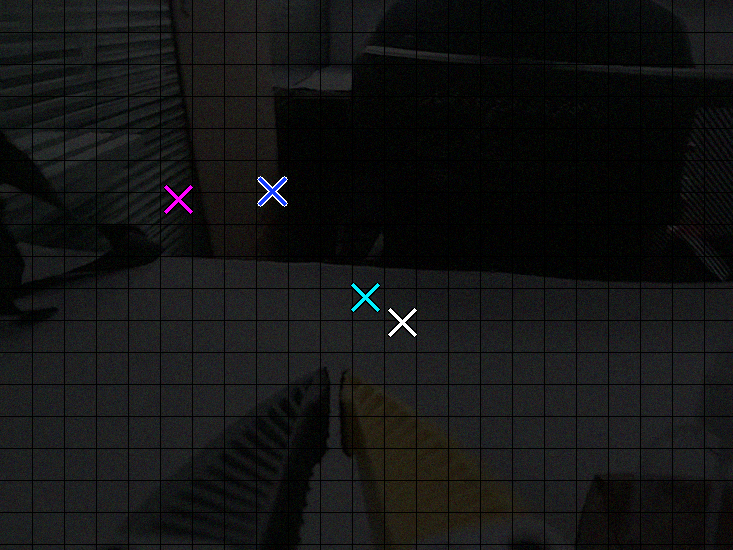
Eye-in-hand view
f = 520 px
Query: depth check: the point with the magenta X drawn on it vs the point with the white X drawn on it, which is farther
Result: point with the magenta X drawn on it
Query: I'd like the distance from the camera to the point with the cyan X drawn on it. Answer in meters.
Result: 0.445
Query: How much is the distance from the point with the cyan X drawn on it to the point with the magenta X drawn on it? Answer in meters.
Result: 0.664
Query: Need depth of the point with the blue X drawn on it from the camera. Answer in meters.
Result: 1.450
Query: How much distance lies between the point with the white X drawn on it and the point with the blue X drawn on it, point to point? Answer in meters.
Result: 1.114
